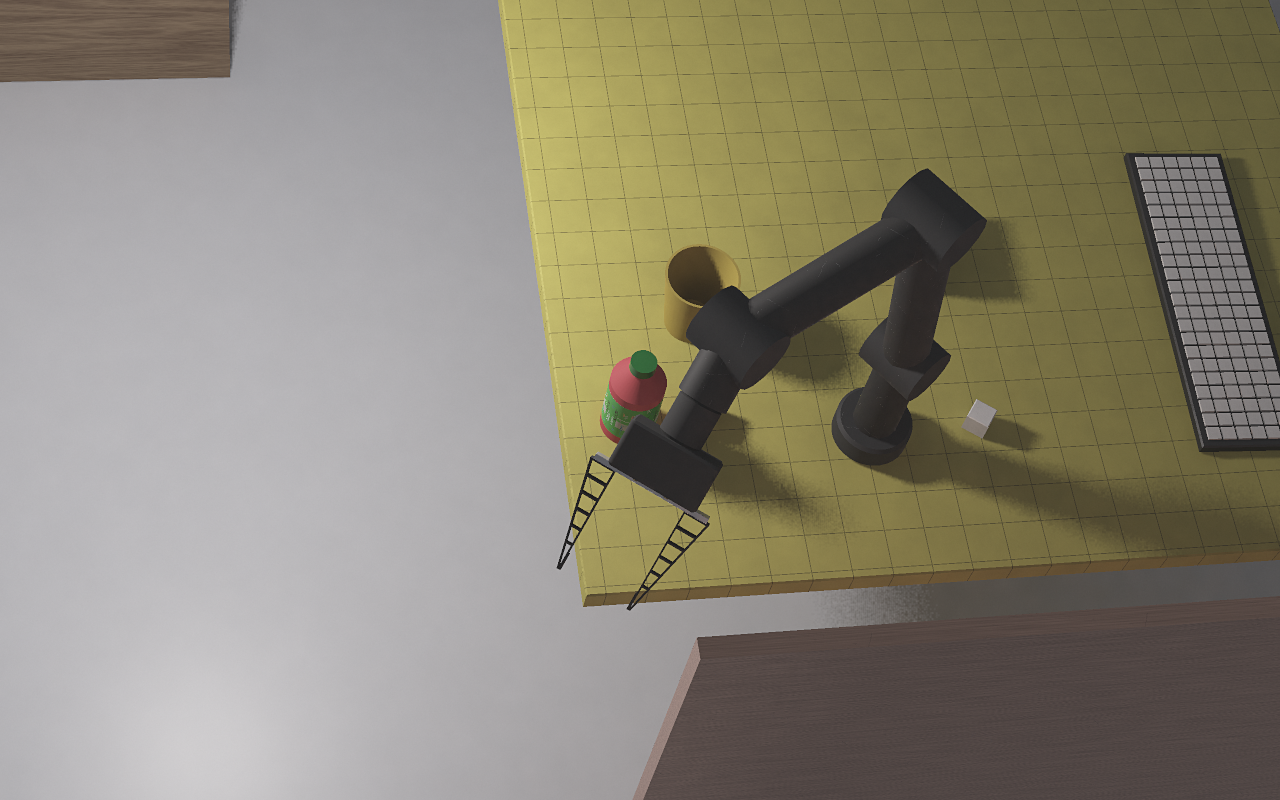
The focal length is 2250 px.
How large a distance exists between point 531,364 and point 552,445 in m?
0.142

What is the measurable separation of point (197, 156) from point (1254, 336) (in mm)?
1654

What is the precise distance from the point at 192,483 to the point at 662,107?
91.5cm

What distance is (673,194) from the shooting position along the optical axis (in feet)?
9.080

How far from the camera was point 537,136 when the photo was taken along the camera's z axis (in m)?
2.783

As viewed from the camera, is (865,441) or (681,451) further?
(865,441)

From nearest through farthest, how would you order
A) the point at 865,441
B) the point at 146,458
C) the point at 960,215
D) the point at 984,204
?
the point at 960,215
the point at 865,441
the point at 984,204
the point at 146,458

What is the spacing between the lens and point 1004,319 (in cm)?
274.4

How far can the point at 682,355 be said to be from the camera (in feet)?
8.694

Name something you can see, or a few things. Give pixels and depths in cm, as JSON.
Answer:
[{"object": "bottle", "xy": [632, 393], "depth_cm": 249.2}, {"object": "cup", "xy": [694, 284], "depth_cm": 266.6}]

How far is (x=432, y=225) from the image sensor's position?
350.8 centimetres

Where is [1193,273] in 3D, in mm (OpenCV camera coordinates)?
(690, -158, 2804)

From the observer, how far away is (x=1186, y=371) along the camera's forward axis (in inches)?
107.33

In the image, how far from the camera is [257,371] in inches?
131.11

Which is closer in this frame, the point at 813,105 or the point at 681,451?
the point at 681,451

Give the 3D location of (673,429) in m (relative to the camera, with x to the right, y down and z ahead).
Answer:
(0.032, 0.028, 2.165)

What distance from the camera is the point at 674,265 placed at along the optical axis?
2.618m

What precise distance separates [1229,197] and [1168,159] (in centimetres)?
9.1
